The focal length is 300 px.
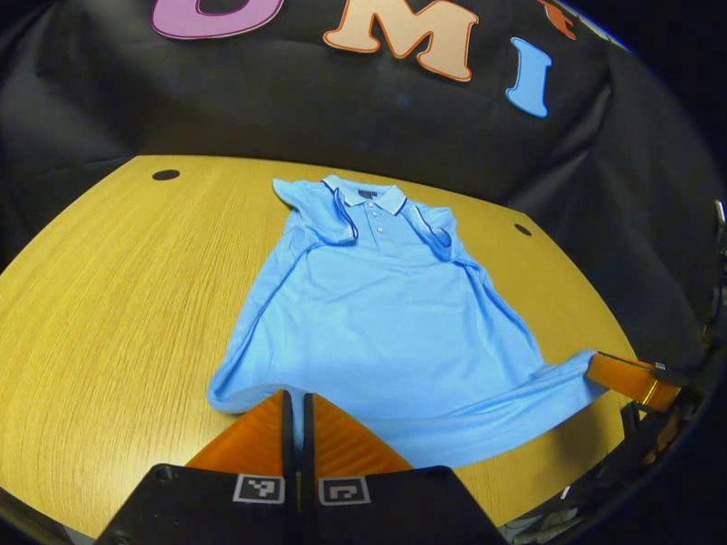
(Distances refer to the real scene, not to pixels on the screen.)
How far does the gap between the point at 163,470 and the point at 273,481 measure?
0.034m

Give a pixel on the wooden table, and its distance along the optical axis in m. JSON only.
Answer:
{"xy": [84, 313], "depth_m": 0.183}

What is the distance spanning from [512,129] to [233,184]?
0.685m

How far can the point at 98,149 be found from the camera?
385 mm

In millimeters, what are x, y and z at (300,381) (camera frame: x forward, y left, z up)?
(214, 47, -99)

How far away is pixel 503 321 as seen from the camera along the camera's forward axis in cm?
33.8

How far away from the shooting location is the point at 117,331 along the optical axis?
18.6cm

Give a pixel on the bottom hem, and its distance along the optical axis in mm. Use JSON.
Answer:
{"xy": [449, 422], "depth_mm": 209}

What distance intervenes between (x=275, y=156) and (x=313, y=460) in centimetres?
62.5

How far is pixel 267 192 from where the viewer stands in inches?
17.73

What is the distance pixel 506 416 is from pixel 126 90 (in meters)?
0.837

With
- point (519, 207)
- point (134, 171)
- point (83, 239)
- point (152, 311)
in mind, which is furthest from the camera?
point (519, 207)

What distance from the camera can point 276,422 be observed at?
104mm

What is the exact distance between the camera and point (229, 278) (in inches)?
11.01

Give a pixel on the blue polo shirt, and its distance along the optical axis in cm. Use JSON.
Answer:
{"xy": [385, 313], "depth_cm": 29.9}

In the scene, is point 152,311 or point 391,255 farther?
point 391,255

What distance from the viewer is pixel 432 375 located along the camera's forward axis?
0.838 ft

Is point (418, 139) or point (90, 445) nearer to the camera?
point (90, 445)

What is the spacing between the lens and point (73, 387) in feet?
0.420

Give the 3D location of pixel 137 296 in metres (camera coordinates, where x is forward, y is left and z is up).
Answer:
(0.223, 0.220, -0.026)
